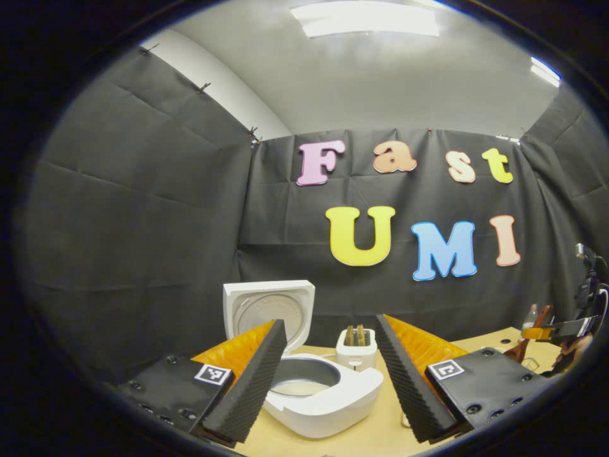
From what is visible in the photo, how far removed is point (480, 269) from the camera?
70.5cm

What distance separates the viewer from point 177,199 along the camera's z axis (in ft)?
2.648

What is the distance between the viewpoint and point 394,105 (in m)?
2.071

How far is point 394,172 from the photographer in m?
1.010

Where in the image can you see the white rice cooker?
(323,397)

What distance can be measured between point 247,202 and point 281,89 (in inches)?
86.73

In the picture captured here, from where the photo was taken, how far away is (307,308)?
55.0 cm

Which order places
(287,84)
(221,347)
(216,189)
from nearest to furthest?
(221,347), (216,189), (287,84)

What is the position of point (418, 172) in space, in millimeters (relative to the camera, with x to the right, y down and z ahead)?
(627, -362, 960)

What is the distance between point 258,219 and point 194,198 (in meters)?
0.423

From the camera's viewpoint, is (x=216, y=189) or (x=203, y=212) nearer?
(x=203, y=212)

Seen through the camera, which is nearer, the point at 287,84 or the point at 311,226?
the point at 311,226

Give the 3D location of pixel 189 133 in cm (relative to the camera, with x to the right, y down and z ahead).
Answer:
(-62.2, -56.6, 83.9)

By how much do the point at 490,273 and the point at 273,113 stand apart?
3.472m

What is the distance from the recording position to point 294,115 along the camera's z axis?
277.2 centimetres

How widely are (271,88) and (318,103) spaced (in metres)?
0.730

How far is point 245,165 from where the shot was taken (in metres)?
1.385

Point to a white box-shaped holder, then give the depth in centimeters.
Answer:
[356,351], 51.1 centimeters

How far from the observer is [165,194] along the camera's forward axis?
0.740m
